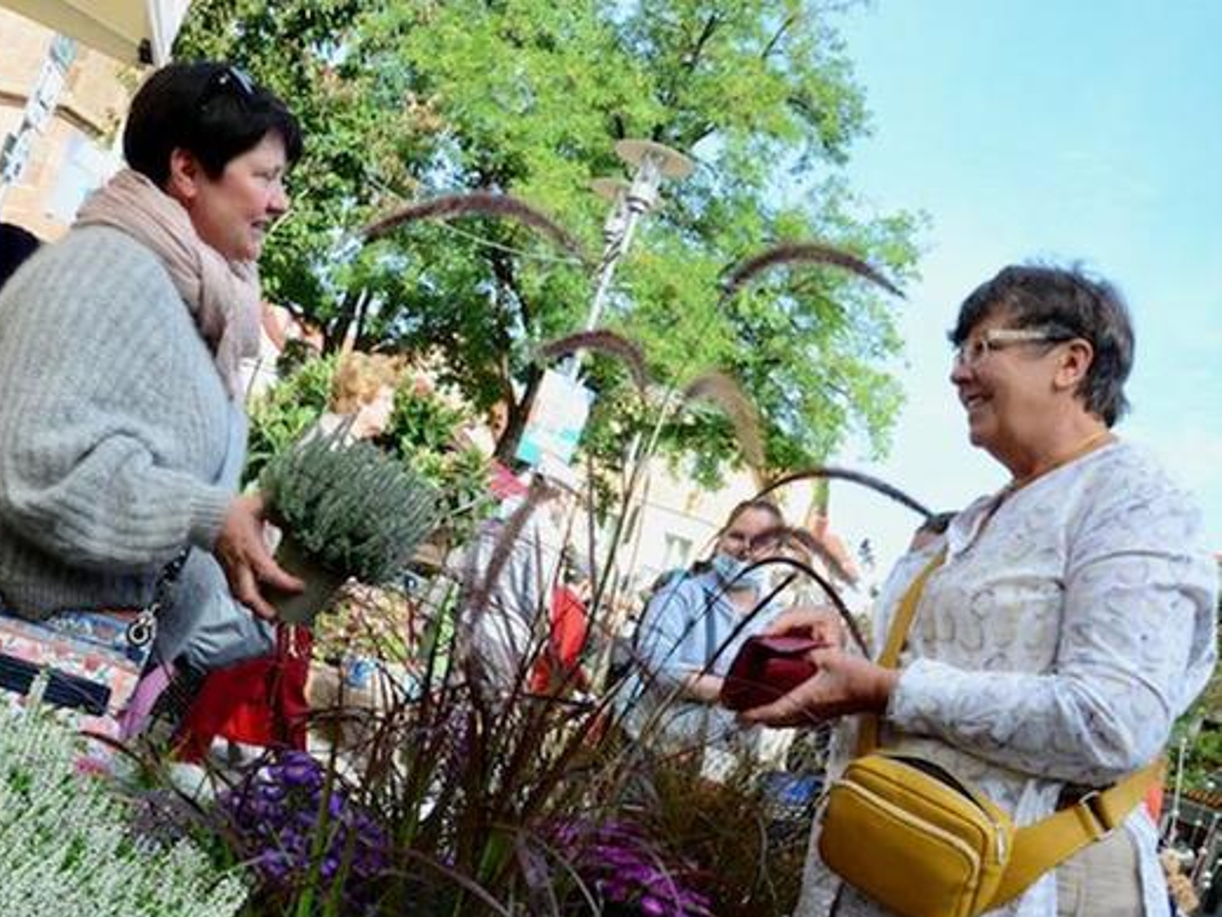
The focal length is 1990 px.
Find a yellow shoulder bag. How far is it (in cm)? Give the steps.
Position in the image: (945, 826)
Endpoints: (828, 798), (1072, 854)
Apparent size = sqrt((1072 - 828)**2 + (854 - 798)**2) = 250 px
Real size ~ 26.7 cm
Distance from the camera = focal length * real size / apparent size = 1990 * 26.7 / 250 = 212.5 cm
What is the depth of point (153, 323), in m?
2.150
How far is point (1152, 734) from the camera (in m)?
2.101
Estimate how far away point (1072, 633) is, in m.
2.125
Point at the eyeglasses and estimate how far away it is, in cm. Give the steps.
Position in the image: (1006, 342)
Endpoints: (955, 353), (1070, 332)
Apparent size = sqrt((1070 - 955)**2 + (353 - 332)**2) = 117 px
Real size ~ 13.7 cm
Distance from the camera = focal length * real size / apparent size = 1990 * 13.7 / 117 = 233.0 cm
